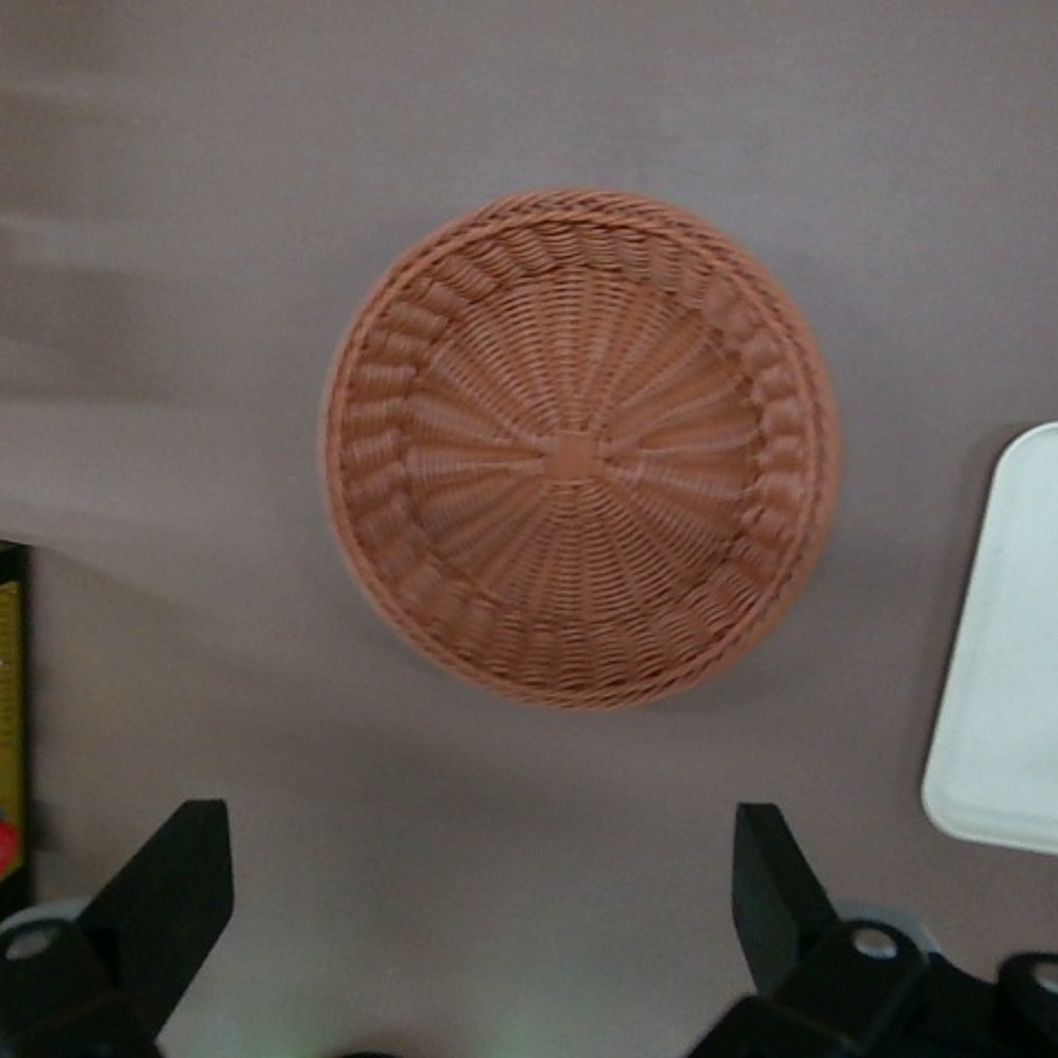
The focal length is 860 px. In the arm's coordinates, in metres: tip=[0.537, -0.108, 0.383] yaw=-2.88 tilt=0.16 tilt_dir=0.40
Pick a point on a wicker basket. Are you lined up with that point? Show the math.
Wicker basket: at (583, 446)
Going straight down, the gripper lands at: (625, 512)
Error right in the image ≈ -0.026 m
Error up in the image ≈ 0.040 m
Image right, in the arm's axes = (cos(yaw), sin(yaw)) = (cos(-2.88), sin(-2.88)) = (-0.966, -0.259)
Image up, in the arm's axes = (-sin(yaw), cos(yaw)) = (0.259, -0.966)
Move = error right × image right + error up × image up = -0.026 × (-0.966, -0.259) + 0.040 × (0.259, -0.966) = (0.035, -0.032) m
Target = tip + move = (0.537, -0.108) + (0.035, -0.032) = (0.572, -0.140) m
Distance to move = √(0.035² + (-0.032)²) = 0.047 m
Lined up (within 0.02 m)? 0.047 ≥ 0.02, so no
